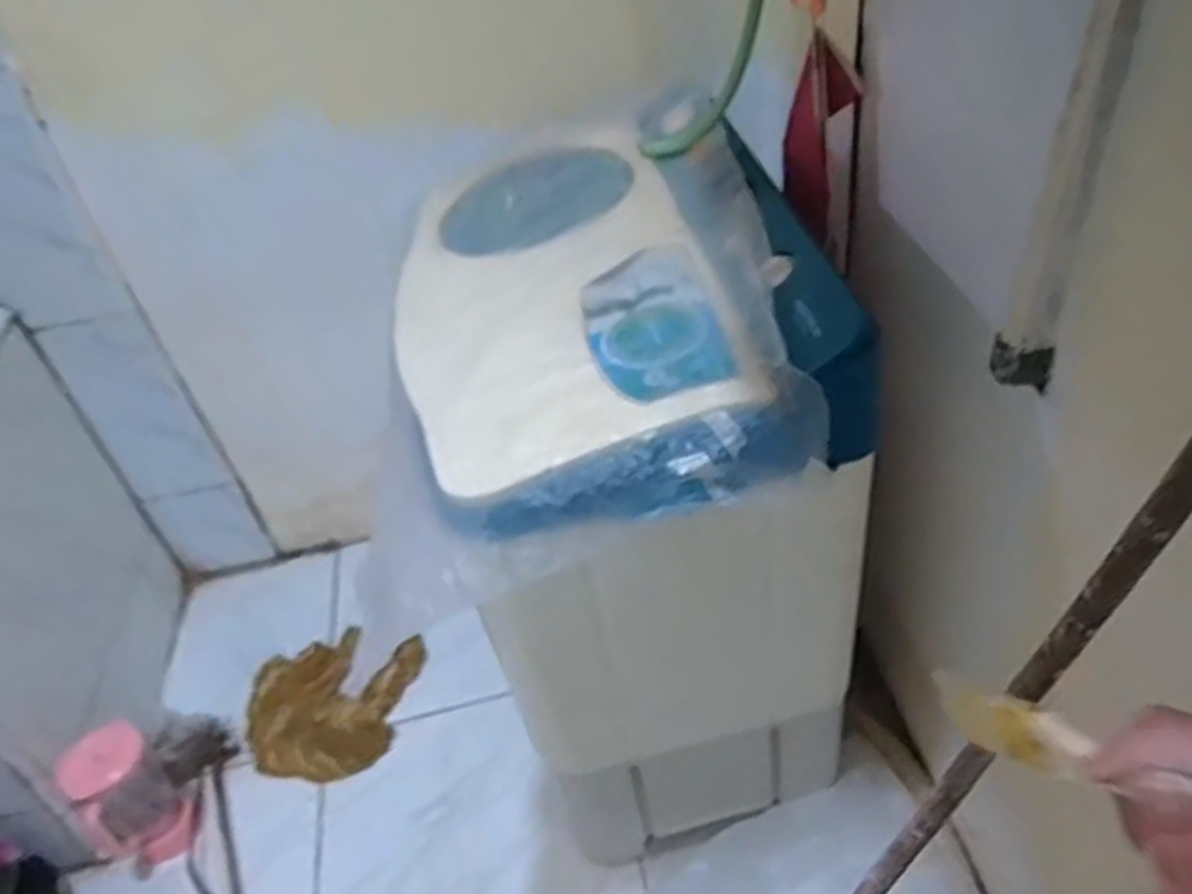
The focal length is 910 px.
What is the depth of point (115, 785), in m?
1.343
